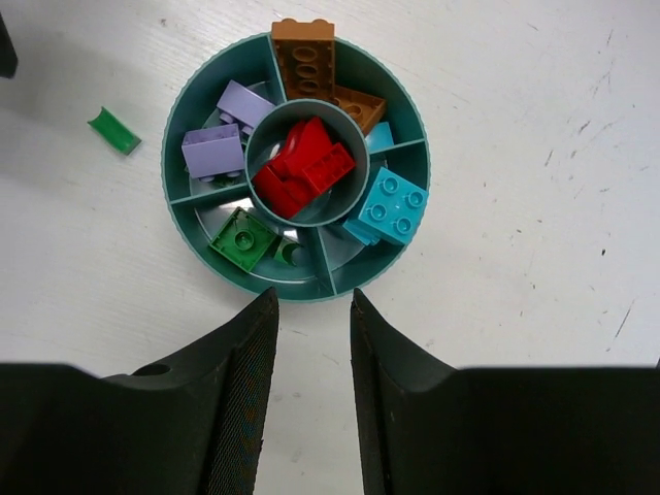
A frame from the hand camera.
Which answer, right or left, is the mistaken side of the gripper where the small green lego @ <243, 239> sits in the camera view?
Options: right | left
right
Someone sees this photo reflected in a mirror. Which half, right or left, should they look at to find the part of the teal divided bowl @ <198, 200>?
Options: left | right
right
